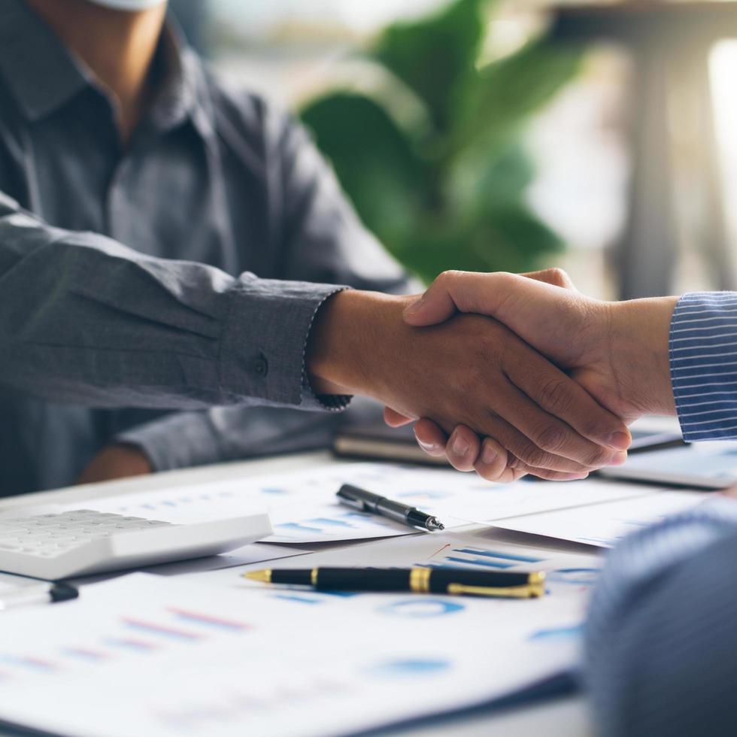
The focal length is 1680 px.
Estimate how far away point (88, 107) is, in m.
1.369
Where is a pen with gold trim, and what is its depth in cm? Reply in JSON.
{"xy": [408, 581], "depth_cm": 79.1}
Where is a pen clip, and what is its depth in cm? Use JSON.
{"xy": [498, 590], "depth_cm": 78.5}
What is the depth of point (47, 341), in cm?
106.4
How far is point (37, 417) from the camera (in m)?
1.319
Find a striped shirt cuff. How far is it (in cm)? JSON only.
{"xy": [723, 365], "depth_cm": 94.5}
